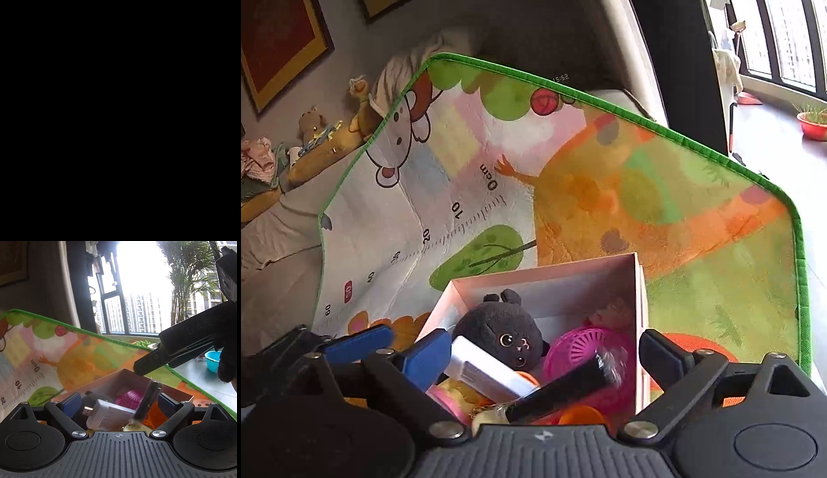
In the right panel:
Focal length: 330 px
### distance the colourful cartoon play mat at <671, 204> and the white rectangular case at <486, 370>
28.9 cm.

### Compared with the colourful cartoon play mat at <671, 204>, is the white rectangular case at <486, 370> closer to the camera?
Yes.

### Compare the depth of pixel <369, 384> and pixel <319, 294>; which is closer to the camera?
Pixel <369, 384>.

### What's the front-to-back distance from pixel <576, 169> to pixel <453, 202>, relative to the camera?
14.1 cm.

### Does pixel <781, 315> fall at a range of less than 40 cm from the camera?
Yes.

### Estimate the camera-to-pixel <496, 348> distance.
24.6 cm.

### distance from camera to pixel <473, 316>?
26.8 cm.

